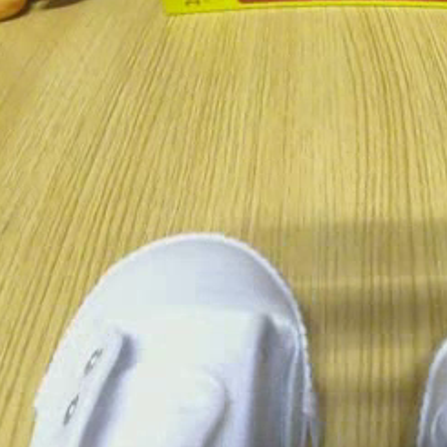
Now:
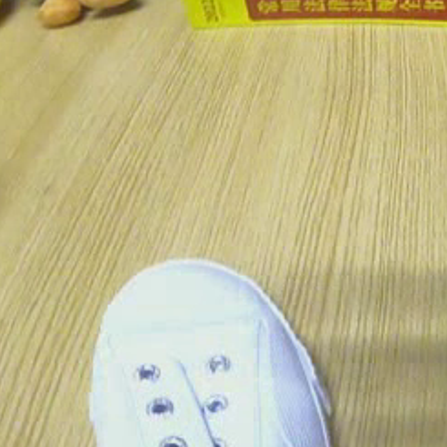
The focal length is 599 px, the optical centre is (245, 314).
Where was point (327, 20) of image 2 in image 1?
[334, 2]
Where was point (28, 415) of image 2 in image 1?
out of view
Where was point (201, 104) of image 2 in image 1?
[196, 105]
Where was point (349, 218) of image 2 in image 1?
[426, 252]
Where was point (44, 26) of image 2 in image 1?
out of view
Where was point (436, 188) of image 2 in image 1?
out of view
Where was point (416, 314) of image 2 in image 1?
out of view
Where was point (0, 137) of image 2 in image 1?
out of view
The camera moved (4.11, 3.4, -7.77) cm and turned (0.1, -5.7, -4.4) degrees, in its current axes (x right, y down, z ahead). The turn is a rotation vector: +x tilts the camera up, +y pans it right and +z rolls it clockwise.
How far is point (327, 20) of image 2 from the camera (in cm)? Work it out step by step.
Match in image 1: (334, 2)
Lens distortion: too large to triangulate
Depth by eye ≈ 39.9 cm
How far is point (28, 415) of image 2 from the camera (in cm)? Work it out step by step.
Match in image 1: out of view, so can't triangulate
Depth by eye ≈ 26.1 cm
